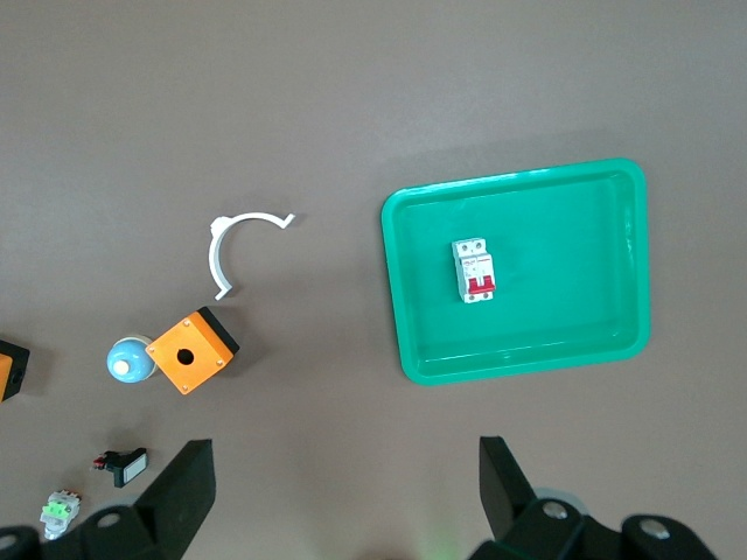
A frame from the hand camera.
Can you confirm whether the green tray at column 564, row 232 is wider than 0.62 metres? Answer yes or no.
No.

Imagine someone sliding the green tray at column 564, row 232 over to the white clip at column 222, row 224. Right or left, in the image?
left

